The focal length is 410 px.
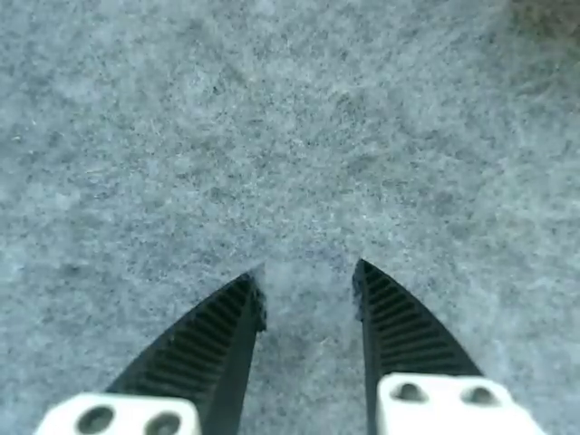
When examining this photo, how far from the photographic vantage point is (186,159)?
0.14 meters

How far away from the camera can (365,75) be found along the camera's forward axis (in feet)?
0.43

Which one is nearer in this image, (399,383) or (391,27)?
(399,383)

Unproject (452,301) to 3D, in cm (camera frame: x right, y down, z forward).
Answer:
(5.1, 2.6, 12.8)

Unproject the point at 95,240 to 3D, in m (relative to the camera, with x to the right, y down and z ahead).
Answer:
(-0.064, 0.008, 0.136)

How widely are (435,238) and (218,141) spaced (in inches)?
3.00

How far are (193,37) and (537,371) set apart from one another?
0.15m

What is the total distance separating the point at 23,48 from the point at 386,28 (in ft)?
0.40

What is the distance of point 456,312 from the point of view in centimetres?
12.8

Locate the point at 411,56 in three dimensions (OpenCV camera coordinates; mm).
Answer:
(39, -51, 132)

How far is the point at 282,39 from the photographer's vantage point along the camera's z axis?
0.441ft

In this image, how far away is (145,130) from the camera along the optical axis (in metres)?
0.14

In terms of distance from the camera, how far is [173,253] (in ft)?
0.44

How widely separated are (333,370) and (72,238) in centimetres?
9.5

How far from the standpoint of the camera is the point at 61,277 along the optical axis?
0.14 meters

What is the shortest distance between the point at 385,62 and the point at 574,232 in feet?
0.26

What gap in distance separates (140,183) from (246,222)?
0.04 m

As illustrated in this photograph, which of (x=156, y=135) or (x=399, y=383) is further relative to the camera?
(x=156, y=135)

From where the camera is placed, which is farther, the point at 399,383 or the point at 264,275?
the point at 264,275

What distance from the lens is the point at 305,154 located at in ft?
0.44

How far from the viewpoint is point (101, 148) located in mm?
137
